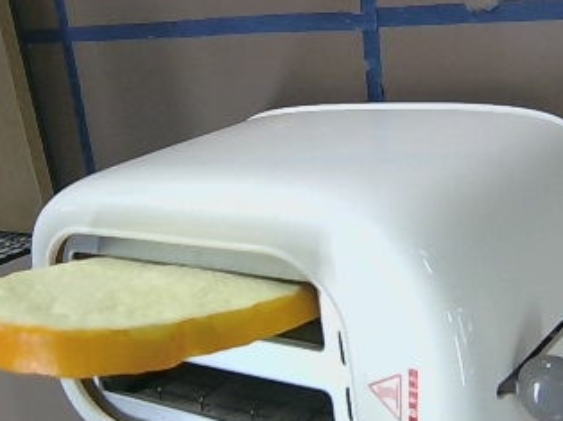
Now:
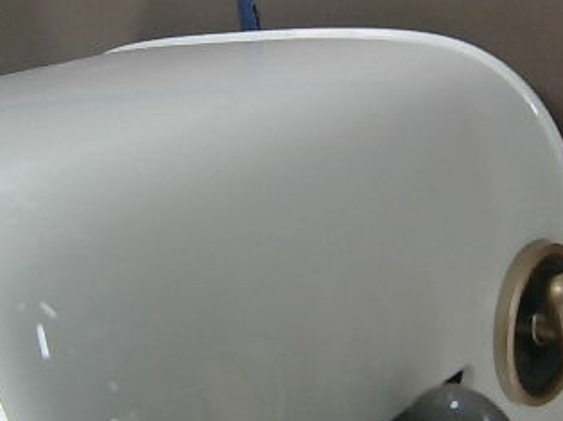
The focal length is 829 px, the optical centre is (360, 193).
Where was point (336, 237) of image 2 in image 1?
[529, 227]
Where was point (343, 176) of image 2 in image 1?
[524, 195]
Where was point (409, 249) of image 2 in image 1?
[557, 234]
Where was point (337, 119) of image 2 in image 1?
[511, 164]
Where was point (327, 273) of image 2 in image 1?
[529, 245]
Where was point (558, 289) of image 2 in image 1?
out of view
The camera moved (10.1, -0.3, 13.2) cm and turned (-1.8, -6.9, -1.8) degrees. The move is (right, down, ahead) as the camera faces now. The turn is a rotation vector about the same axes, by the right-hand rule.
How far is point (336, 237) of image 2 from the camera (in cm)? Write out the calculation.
In image 1: (529, 227)
Lens distortion: small
Without the rotation = (529, 227) rotated by (1.8, 6.9, 1.8) degrees = (635, 209)
Shift in x = 635 − 336 = 299 px
Pixels from centre = 635 − 360 = 275 px
Depth = (focal length × move right − pixels from centre × move ahead) ÷ shift = (829 × 10.1 − 275 × 13.2) ÷ 299 = (8372.9 − 3630) ÷ 299 = 4742.9 ÷ 299 = 15.9 cm
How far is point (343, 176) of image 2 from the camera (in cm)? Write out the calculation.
In image 1: (524, 195)
Lens distortion: small
Without the rotation = (524, 195) rotated by (1.8, 6.9, 1.8) degrees = (631, 175)
Shift in x = 631 − 343 = 288 px
Pixels from centre = 631 − 360 = 271 px
Depth = (focal length × move right − pixels from centre × move ahead) ÷ shift = (829 × 10.1 − 271 × 13.2) ÷ 288 = (8372.9 − 3577.2) ÷ 288 = 4795.7 ÷ 288 = 16.7 cm
